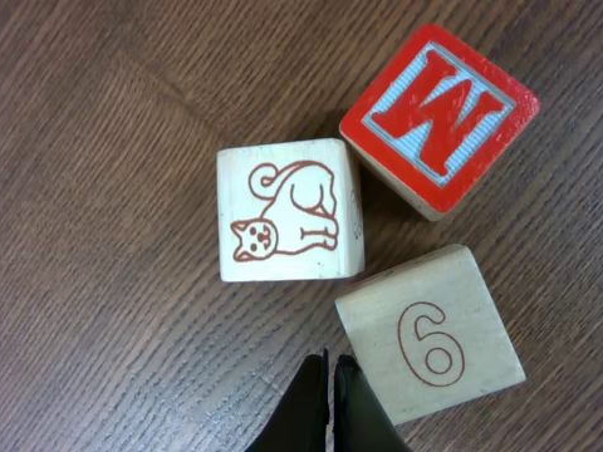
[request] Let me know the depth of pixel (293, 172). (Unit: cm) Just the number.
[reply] 8.9
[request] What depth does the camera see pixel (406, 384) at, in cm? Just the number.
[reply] 8.2
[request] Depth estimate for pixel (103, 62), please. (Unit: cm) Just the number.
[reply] 14.0
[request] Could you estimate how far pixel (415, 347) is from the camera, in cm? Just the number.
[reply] 8.2
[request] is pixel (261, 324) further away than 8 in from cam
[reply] No.
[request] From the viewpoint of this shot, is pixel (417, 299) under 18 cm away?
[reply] Yes.
